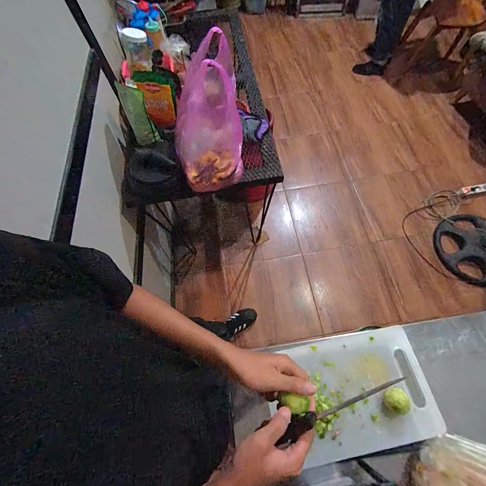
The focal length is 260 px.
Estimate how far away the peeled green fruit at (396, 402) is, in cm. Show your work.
Endpoints: (382, 400), (410, 400)
Real size ≈ 6.6 cm
Size in the image = 410 - 382 = 28 px
Distance = focal length × real size / size in the image = 260 × 6.6 / 28 = 61.3 cm
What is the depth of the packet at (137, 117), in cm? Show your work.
Endpoints: (118, 82), (144, 146)
Real size ≈ 25.0 cm
Size in the image = √((144 - 118)² + (146 - 82)²) = 69 px
Distance = focal length × real size / size in the image = 260 × 25.0 / 69 = 94.2 cm
